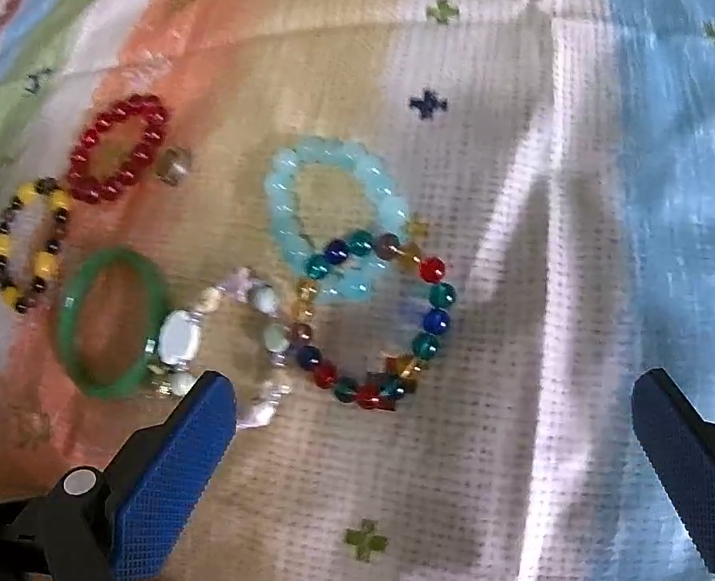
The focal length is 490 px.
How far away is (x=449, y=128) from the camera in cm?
19.5

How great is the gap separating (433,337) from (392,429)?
0.119ft

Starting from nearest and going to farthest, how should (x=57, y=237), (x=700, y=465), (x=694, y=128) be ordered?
(x=700, y=465) < (x=694, y=128) < (x=57, y=237)

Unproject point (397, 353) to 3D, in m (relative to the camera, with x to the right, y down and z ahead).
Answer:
(0.014, 0.023, 0.179)

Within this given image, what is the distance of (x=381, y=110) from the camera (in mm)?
208

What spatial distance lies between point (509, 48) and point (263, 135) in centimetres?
12.3

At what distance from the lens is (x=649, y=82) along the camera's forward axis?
0.571 ft

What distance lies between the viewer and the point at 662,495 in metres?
0.134

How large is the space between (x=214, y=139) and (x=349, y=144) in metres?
0.078

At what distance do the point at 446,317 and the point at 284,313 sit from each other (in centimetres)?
6.5

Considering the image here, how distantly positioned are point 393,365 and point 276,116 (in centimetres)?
13.2

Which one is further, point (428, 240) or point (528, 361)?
point (428, 240)

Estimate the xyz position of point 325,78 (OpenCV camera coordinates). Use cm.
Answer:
(-1.8, -10.2, 22.4)

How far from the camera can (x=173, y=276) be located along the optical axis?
0.219 meters

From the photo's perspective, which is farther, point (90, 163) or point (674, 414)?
point (90, 163)

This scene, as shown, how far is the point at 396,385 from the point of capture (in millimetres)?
174

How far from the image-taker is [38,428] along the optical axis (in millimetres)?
221

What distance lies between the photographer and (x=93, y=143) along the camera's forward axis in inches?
10.57

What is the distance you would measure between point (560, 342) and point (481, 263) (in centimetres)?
4.2

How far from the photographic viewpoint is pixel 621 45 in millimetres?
181

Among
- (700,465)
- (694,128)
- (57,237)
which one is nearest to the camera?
(700,465)

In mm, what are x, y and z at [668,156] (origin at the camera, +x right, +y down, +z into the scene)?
(124, -53, 164)

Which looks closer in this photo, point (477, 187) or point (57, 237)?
point (477, 187)
